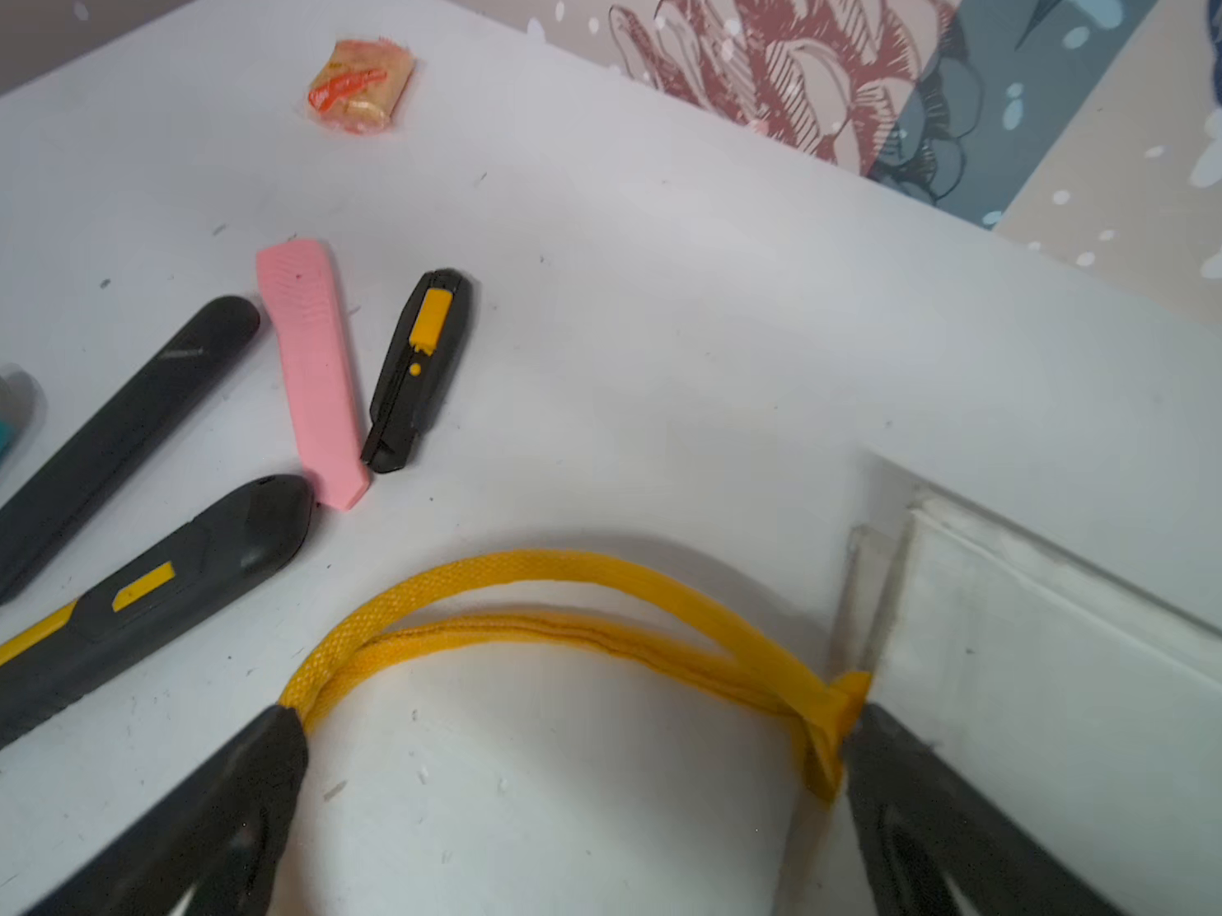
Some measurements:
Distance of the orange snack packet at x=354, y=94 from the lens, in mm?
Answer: The depth is 347 mm.
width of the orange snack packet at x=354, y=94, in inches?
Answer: I'd put it at 2.0 in.
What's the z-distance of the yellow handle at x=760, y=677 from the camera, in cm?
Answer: Estimated at 20.3 cm.
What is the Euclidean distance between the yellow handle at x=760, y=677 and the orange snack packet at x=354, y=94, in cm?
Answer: It's about 37.3 cm.
